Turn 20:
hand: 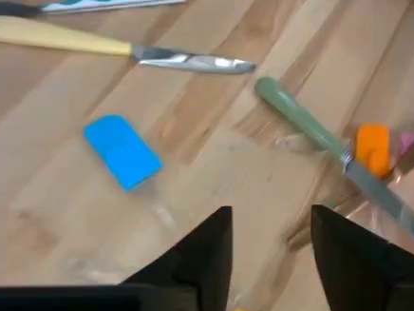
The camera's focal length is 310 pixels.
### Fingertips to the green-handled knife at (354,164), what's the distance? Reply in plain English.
Around 16.8 cm to the green-handled knife at (354,164).

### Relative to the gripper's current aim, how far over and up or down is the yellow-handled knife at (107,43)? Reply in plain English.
Shift 12.5 cm left and 6.4 cm up.

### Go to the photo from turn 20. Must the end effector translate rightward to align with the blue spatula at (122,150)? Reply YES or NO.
NO.

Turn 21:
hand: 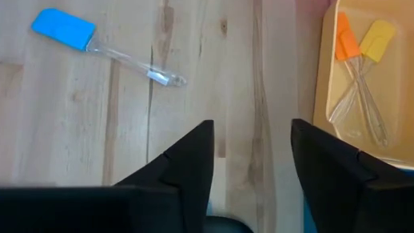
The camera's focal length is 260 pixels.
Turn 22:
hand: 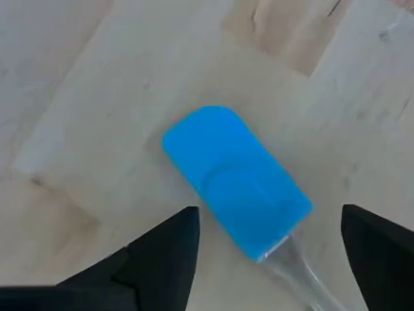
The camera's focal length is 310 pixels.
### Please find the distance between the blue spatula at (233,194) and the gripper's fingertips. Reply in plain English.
2.0 cm away.

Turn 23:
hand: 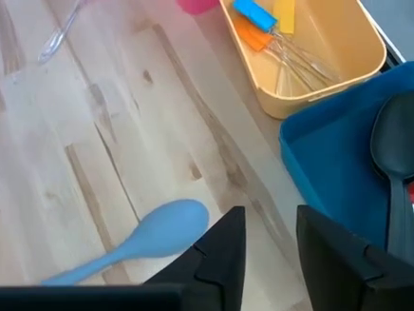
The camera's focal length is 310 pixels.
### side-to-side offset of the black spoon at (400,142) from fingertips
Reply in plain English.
Roughly 15.9 cm right.

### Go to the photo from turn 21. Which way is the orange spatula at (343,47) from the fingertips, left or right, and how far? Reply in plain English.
13.0 cm right.

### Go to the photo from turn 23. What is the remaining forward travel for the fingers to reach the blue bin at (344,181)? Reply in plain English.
24.3 cm.

